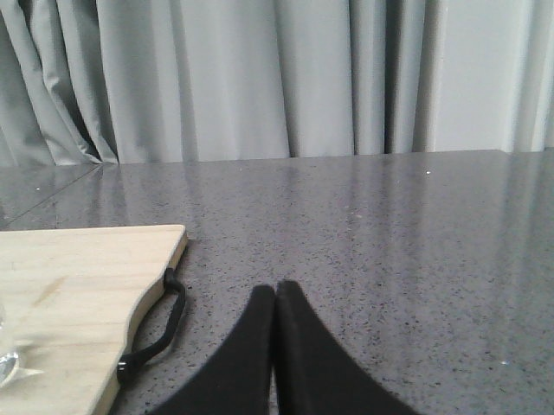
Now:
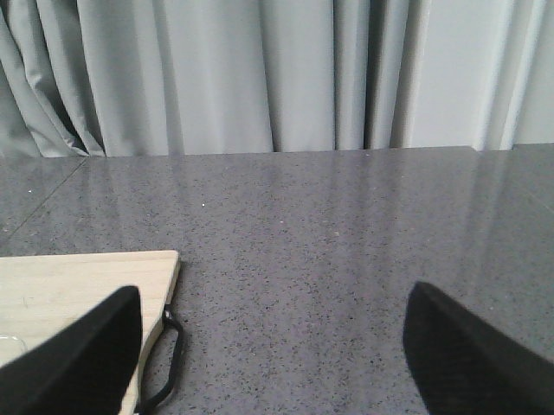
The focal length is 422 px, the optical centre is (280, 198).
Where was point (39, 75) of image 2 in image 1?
[56, 78]
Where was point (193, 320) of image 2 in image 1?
[198, 287]
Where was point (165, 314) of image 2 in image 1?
[167, 277]
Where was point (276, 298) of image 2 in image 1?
[293, 268]
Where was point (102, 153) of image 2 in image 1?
[115, 160]
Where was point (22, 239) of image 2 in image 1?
[22, 224]
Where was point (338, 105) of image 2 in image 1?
[357, 107]
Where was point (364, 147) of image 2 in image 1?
[385, 152]
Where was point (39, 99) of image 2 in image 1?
[55, 104]
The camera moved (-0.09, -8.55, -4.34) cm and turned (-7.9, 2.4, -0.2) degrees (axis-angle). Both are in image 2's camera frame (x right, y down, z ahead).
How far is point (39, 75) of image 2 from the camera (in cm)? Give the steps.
Match in image 1: (56, 78)
Lens distortion: small
Corrected for the turn = (56, 78) rotated by (7.9, -2.4, 0.2) degrees = (21, 7)
Disparity in y = 7 - 75 = -68 px
Pixels from centre = 7 - 198 = -191 px
Depth = (focal length × move down - pixels from centre × move ahead) / disparity = (422 × (-8.55) - (-191) × (-4.34)) / (-68) = (-3608.1 - 828.94) / (-68) = -4437.04 / (-68) = 65.3 cm
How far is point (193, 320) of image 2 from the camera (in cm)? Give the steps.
Match in image 1: (198, 287)
Lens distortion: small
Corrected for the turn = (198, 287) rotated by (7.9, -2.4, 0.2) degrees = (181, 228)
Disparity in y = 228 - 320 = -92 px
Pixels from centre = 228 - 198 = 30 px
Depth = (focal length × move down - pixels from centre × move ahead) / disparity = (422 × (-8.55) - 30 × (-4.34)) / (-92) = (-3608.1 - (-130.2)) / (-92) = -3477.9 / (-92) = 37.8 cm
